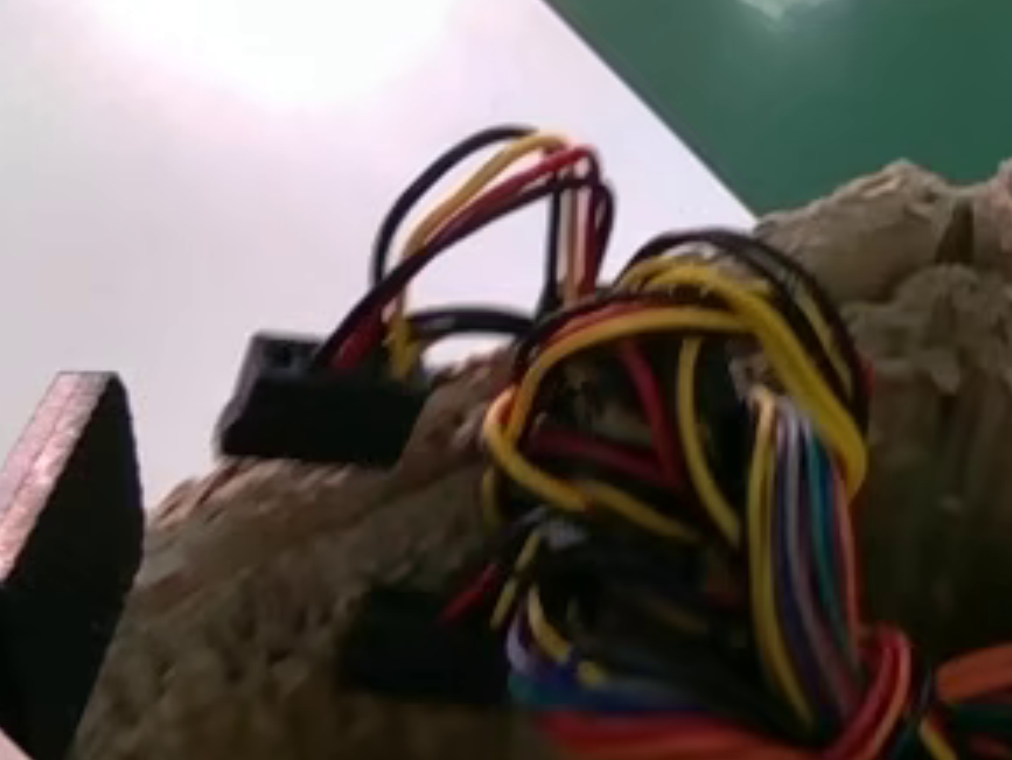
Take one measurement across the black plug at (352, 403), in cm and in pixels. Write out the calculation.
Physical size ≈ 2.4 cm
Edge pixels: (235, 393), (420, 410)
Apparent size = √((420 - 235)² + (410 - 393)²) = 186 px
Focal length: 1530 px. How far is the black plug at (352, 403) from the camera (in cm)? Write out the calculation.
Distance = focal length × physical size / apparent size = 1530 × 2.4 / 186 = 19.7 cm
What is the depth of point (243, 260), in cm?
61.6
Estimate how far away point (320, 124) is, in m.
0.670
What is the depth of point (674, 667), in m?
0.191
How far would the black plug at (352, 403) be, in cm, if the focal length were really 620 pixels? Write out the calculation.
Distance = focal length × physical size / apparent size = 620 × 2.4 / 186 = 8.0 cm
